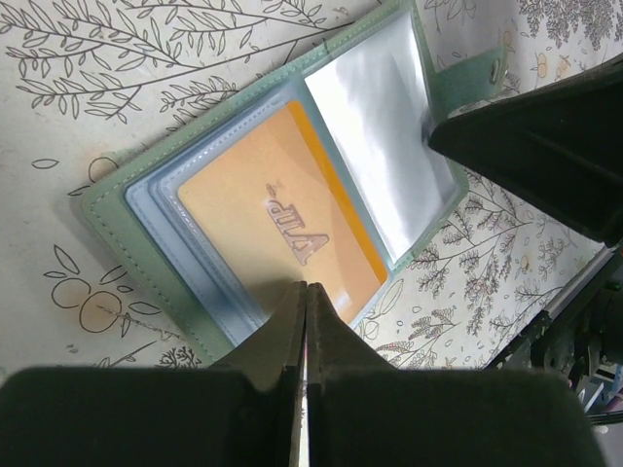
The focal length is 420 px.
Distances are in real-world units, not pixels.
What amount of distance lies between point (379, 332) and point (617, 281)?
251 millimetres

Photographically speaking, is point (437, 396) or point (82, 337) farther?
point (82, 337)

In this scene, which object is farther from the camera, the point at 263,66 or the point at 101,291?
the point at 263,66

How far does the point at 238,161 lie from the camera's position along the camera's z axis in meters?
0.138

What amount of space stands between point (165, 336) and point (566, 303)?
0.970ft

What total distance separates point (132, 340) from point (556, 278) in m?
0.289

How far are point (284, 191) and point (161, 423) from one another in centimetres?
12.1

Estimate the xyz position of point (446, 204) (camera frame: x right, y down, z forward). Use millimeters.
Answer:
(69, -15, 214)

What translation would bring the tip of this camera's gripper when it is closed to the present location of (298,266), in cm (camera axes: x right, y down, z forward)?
(-0.3, -0.8, 0.4)

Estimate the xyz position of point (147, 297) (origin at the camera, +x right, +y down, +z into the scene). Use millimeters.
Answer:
(-52, 20, 132)

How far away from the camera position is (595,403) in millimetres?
358

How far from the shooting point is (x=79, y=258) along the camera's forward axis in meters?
0.121

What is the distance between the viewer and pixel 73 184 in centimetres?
11.8

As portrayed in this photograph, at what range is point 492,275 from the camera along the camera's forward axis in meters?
0.249

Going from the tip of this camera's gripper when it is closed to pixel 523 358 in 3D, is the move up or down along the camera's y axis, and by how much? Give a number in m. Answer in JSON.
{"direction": "down", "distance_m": 0.064}

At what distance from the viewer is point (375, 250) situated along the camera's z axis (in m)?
0.179

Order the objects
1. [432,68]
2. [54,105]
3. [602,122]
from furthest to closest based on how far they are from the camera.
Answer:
[432,68], [602,122], [54,105]

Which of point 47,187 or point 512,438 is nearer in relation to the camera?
point 512,438

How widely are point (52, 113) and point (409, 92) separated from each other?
0.451 feet

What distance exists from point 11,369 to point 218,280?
0.061 m

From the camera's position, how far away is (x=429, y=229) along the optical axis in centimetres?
20.8

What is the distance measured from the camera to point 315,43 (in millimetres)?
162

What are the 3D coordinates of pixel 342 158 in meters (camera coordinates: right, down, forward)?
(0.012, -0.030, 0.165)

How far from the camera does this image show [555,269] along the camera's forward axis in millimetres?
298

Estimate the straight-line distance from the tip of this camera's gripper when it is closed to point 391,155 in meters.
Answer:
0.073

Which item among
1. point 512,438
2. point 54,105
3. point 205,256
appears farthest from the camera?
point 205,256

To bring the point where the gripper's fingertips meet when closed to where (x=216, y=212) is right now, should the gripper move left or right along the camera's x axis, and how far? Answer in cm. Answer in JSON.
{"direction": "left", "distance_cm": 2.9}
